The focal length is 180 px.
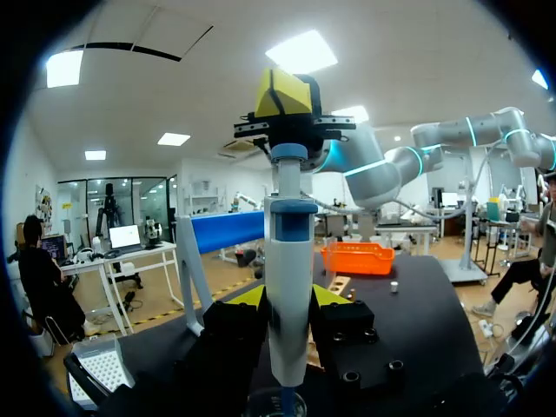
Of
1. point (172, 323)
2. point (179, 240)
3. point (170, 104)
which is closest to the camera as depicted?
point (179, 240)

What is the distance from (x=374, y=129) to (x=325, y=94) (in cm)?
172.5

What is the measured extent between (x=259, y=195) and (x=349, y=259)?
19.439 ft

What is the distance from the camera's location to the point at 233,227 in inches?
14.76

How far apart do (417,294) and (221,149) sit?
188.92 inches

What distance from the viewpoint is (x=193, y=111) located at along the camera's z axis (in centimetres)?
228.0

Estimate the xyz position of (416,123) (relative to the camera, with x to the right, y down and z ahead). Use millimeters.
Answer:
(2739, -1981, 2813)

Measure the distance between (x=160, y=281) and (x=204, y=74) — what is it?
9.937ft

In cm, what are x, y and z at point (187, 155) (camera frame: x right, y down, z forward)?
(-265.2, -166.1, 420.2)

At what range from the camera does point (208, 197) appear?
481.4 centimetres

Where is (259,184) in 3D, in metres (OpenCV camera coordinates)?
(-0.977, -1.164, 6.435)

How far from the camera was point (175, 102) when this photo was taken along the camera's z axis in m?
1.885

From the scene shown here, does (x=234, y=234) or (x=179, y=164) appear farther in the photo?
(x=179, y=164)

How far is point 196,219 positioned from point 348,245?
2.185 feet

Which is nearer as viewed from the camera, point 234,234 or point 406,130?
point 234,234

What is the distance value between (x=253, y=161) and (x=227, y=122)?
8.417 feet

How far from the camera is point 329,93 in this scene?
2.207 meters

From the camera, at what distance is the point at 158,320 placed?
1342 mm

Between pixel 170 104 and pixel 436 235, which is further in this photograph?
pixel 436 235

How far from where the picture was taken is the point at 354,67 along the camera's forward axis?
1551 millimetres

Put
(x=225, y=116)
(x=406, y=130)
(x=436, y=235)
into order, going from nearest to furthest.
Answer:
1. (x=225, y=116)
2. (x=406, y=130)
3. (x=436, y=235)

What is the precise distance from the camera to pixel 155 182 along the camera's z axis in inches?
186.75

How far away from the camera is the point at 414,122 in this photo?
277.2 cm
